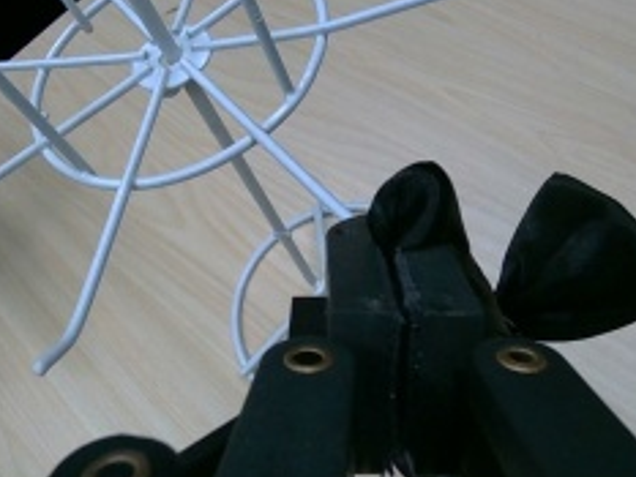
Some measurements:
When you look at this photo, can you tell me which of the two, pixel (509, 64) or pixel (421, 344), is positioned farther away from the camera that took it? pixel (509, 64)
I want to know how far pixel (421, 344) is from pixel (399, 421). 1.4 cm
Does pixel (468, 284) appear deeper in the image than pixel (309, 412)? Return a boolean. true
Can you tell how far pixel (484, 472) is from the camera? 7.2 cm
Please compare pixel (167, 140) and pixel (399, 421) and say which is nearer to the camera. pixel (399, 421)
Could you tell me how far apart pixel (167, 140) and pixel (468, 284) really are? 40.5 cm
